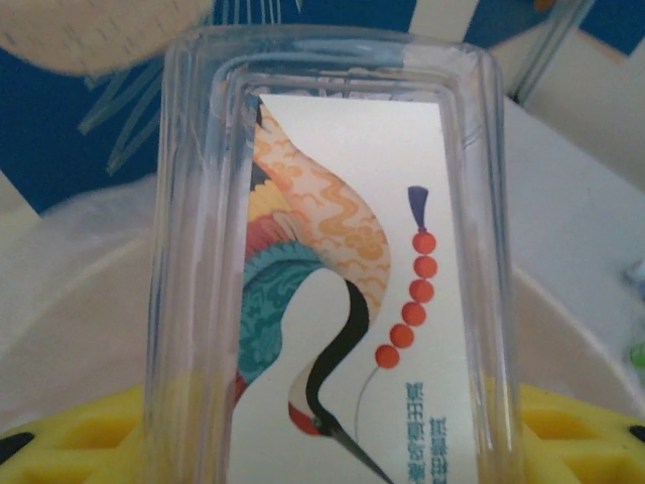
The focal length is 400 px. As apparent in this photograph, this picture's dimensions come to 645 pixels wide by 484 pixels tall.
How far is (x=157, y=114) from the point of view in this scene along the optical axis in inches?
12.68

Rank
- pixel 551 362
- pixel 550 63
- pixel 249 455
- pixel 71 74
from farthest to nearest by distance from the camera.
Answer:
pixel 550 63 > pixel 71 74 > pixel 551 362 > pixel 249 455

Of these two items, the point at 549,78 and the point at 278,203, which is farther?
the point at 549,78

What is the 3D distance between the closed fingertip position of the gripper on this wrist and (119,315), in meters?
0.121

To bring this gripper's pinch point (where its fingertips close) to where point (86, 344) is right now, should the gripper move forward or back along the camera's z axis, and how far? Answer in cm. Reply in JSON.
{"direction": "forward", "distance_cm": 7.1}

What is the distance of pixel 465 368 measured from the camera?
0.197ft

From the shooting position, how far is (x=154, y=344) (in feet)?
0.203

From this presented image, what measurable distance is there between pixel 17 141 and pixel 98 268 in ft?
0.580

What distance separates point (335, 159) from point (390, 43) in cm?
2.1

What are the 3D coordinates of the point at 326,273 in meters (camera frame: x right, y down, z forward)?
(0.000, 0.005, 0.061)

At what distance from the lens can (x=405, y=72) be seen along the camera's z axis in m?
0.064

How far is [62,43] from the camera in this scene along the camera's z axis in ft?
0.800

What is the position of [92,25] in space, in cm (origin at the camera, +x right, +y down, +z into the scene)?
(-14.5, -13.6, 24.7)

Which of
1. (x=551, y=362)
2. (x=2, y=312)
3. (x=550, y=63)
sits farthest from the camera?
(x=550, y=63)

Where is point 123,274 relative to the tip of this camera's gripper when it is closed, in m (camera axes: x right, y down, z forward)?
(-0.086, -0.021, 0.074)

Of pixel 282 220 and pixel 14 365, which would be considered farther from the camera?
pixel 14 365

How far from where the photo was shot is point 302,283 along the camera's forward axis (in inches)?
2.38

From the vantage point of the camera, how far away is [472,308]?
0.062 m

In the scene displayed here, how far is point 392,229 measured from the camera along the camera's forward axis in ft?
0.204

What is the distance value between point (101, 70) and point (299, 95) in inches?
10.61

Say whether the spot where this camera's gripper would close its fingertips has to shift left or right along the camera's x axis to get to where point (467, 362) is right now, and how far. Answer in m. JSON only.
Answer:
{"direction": "right", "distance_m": 0.020}

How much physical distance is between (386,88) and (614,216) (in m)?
0.707

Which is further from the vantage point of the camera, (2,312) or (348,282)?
(2,312)

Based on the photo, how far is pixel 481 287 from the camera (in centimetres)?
6.3

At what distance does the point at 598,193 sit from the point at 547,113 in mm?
228

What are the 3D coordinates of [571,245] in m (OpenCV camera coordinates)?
(0.364, 0.006, 0.574)
